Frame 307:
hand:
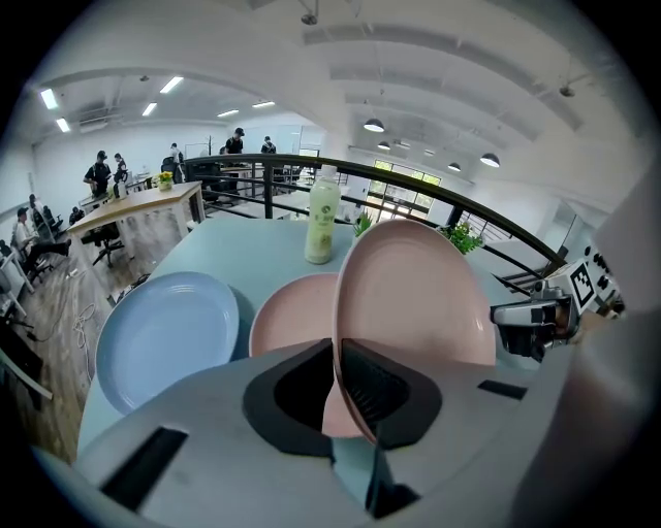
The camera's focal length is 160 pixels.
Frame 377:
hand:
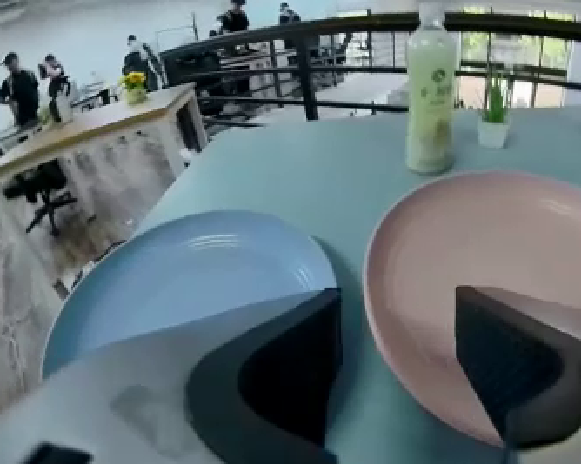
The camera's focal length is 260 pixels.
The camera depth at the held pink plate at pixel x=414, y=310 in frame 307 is 14.7 cm.
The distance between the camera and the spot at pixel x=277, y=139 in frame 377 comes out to 50.3 cm.
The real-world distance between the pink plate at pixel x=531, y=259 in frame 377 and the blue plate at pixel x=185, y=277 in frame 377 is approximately 31.7 cm.
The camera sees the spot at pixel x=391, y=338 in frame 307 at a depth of 13.1 cm.
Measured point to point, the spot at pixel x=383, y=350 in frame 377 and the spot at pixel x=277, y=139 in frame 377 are 44.5 cm apart.
